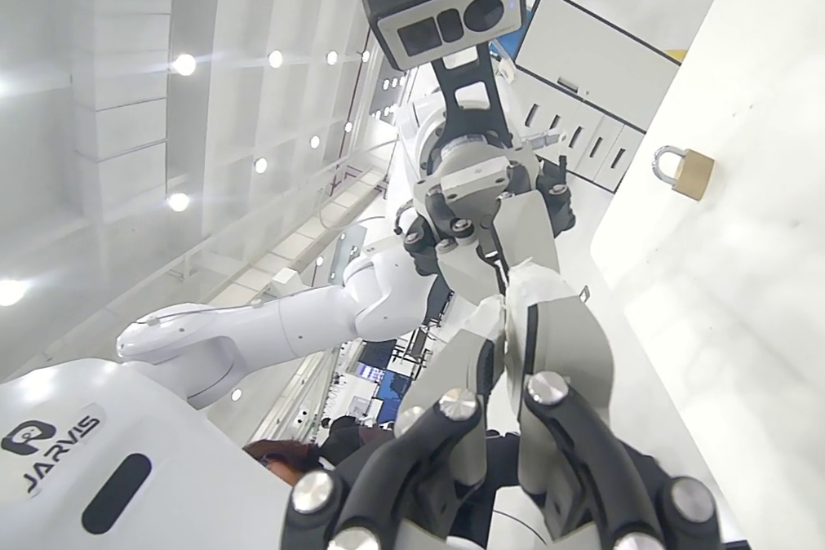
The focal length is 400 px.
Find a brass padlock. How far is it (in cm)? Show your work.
Location: (694, 168)
Opposite edges: (672, 188), (690, 150)
Apparent size = sqrt((690 - 672)^2 + (188 - 150)^2) = 42 px
Real size: about 4.1 cm
Distance = focal length * real size / apparent size = 400 * 4.1 / 42 = 39.0 cm
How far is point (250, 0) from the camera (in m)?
3.624
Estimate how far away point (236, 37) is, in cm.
366.8
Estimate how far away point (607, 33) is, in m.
1.528
